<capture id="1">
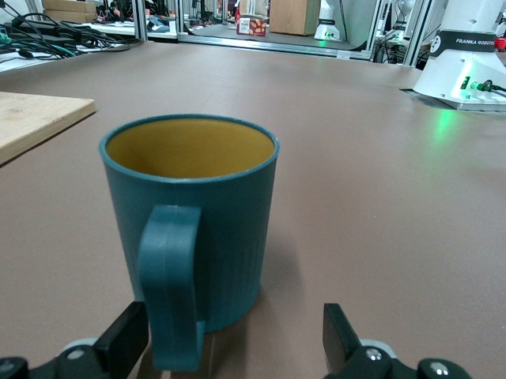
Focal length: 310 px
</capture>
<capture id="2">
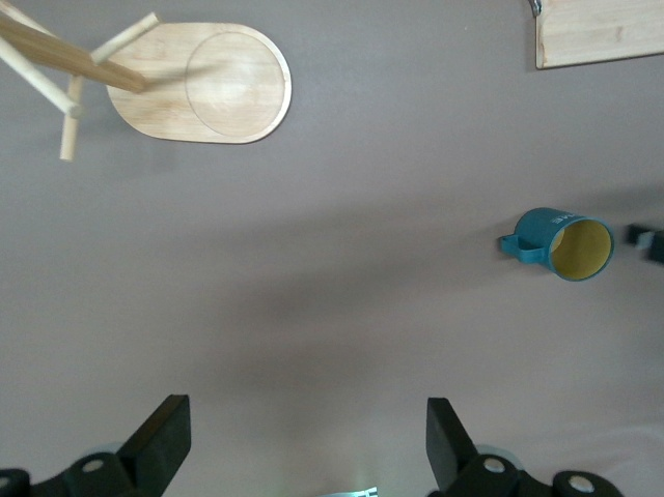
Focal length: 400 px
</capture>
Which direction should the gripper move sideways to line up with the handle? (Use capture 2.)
Right
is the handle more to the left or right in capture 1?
Left
